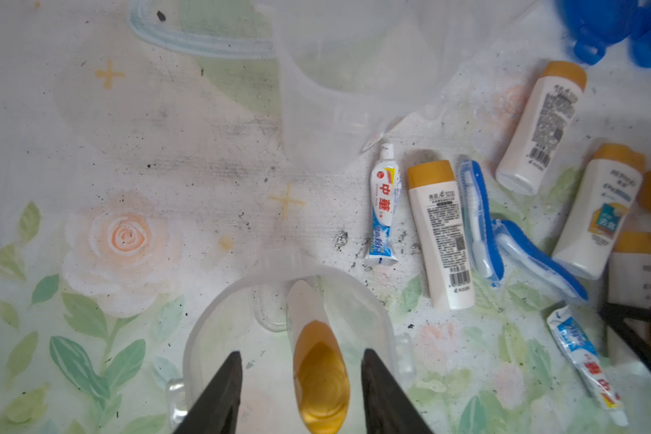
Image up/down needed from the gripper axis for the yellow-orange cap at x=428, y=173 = up
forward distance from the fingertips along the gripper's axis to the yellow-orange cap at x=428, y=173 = 15.1 cm
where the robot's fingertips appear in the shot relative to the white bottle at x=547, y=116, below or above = below
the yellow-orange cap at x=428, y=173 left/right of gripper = right
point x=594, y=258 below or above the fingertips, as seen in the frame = above
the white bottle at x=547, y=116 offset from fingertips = 21.5 cm to the right, 6.3 cm up, 17.9 cm forward
